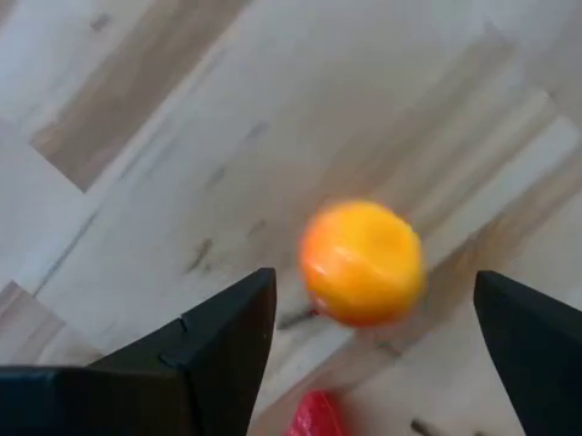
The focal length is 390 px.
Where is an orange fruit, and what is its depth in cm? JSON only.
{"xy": [361, 263], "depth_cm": 9.3}
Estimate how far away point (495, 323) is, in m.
0.091
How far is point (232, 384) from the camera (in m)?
0.074
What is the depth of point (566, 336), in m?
0.067
